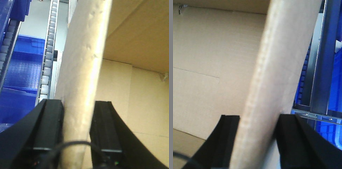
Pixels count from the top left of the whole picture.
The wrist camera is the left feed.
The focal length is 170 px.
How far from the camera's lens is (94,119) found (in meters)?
0.098

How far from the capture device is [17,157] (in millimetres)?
60

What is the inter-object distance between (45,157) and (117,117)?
0.144ft

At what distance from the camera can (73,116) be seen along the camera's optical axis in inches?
3.49

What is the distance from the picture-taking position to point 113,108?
10.7 centimetres

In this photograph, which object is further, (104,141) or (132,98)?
(132,98)

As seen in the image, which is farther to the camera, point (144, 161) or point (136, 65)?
point (136, 65)

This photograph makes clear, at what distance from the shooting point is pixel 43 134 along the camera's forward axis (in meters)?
0.084

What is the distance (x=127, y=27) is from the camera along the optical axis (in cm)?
23.3

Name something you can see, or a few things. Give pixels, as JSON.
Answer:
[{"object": "thin black cable", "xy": [72, 144]}]

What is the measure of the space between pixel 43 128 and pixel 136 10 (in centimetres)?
16.9

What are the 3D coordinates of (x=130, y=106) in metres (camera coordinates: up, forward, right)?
(-0.044, 0.355, 0.092)

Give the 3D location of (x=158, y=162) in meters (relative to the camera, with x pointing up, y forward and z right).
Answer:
(-0.029, 0.069, 0.028)

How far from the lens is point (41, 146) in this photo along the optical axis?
7.7 centimetres

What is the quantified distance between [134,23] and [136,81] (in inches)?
6.67

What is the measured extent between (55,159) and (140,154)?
38 millimetres

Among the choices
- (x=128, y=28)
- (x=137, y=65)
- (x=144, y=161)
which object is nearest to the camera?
(x=144, y=161)

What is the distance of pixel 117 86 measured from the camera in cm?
34.6
